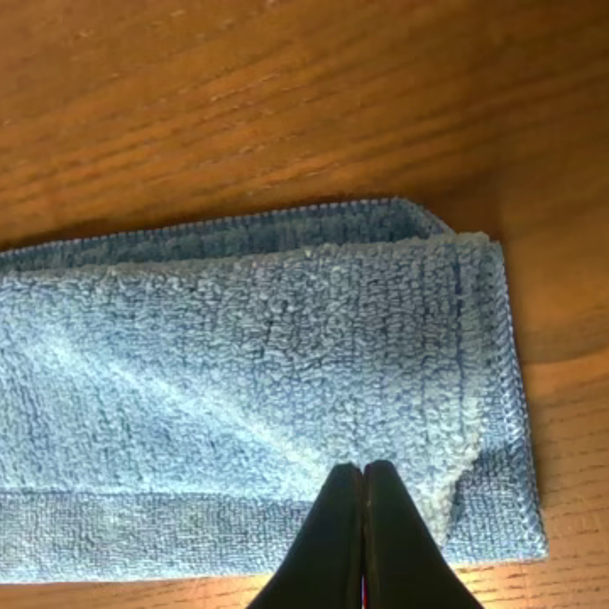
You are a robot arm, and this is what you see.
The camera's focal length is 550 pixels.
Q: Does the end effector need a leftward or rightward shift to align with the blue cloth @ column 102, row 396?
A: left
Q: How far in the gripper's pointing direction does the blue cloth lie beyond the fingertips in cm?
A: 6.1
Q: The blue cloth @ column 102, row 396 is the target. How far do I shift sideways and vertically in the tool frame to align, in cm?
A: 7.4 left; 2.0 down
